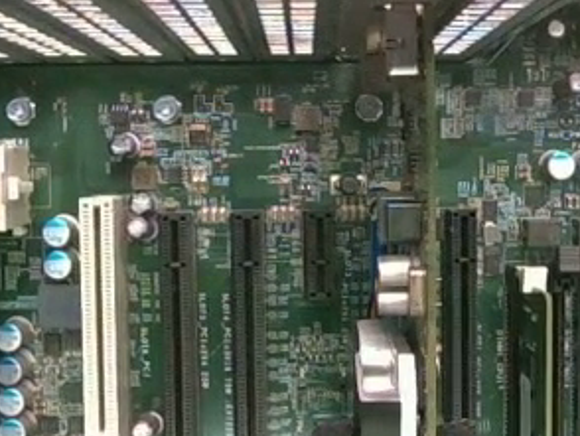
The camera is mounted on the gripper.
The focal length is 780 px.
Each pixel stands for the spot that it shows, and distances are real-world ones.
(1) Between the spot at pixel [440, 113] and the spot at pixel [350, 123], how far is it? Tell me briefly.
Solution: Around 2.7cm, point to point.
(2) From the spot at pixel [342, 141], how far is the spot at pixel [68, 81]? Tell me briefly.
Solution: Roughly 8.1cm in a straight line.
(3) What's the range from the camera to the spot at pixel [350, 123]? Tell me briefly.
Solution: 22.7cm or so.
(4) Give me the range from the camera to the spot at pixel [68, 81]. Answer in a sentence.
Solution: It's roughly 22.8cm from the lens.
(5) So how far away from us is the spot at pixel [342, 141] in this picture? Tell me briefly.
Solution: Maybe 22.7cm.
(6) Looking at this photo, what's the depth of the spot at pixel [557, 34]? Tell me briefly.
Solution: About 21.0cm.
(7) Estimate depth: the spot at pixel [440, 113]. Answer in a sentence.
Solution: That's 22.6cm.
